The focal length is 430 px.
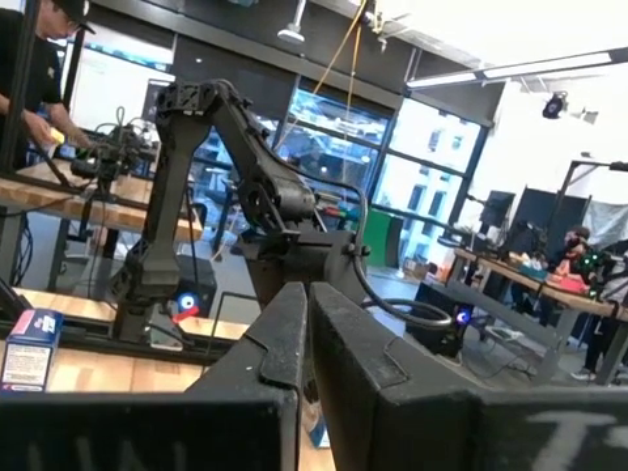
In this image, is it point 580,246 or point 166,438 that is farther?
point 580,246

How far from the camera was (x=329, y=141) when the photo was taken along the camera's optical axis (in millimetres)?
4489

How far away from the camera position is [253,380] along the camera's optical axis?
0.197ft

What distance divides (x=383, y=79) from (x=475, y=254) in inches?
82.45

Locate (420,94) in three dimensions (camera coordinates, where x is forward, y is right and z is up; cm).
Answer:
(466.2, 112.8, 150.6)

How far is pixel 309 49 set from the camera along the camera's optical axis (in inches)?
164.66

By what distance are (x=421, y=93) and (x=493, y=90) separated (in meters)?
0.86

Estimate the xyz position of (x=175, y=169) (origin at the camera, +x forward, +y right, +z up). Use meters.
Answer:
(0.601, -0.200, 0.096)

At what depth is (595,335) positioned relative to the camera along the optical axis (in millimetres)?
3270

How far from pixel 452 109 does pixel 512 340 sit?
255.9 cm

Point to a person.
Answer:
(3,79)

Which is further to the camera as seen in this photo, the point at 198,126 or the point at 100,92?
the point at 100,92

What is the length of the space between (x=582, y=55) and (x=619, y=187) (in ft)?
3.58

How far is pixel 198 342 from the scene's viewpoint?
0.73 m

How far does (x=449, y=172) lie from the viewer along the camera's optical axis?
493.0cm

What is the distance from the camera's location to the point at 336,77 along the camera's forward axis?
4.36 m

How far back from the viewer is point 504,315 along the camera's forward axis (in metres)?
3.34

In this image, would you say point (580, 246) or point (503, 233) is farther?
point (503, 233)
